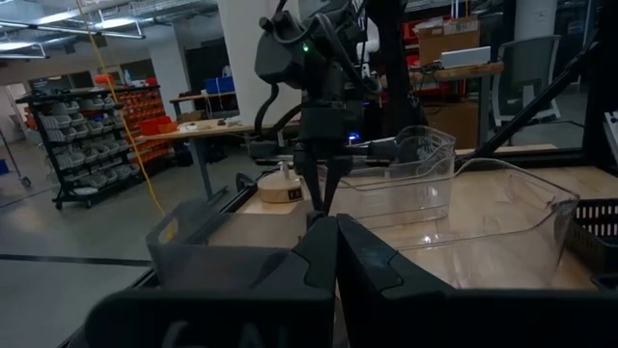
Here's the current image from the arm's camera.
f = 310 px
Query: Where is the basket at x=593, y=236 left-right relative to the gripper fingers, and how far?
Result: 0.296 metres to the right.
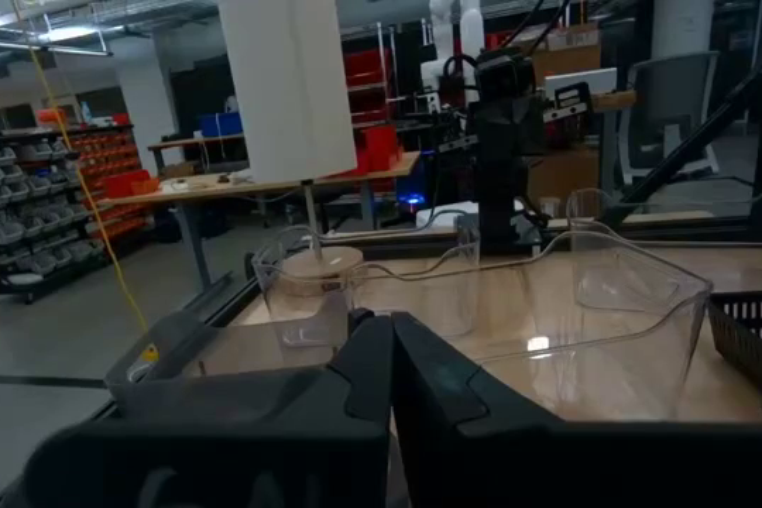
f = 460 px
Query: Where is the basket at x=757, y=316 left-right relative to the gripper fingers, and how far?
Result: 0.338 metres to the right.
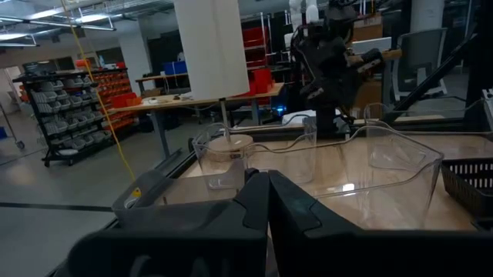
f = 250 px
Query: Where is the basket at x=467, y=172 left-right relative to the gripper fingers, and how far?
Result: 0.338 metres to the right.
